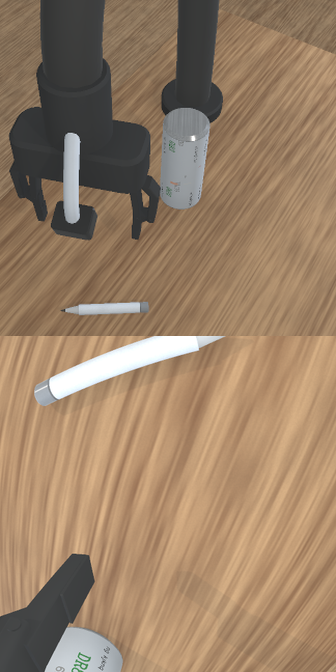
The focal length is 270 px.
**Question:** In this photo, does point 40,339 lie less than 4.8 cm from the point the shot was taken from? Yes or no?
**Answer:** No

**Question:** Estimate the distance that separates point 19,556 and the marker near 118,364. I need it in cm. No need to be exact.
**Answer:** Straight line: 13 cm.

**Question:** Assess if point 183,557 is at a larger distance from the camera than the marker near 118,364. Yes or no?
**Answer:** Yes

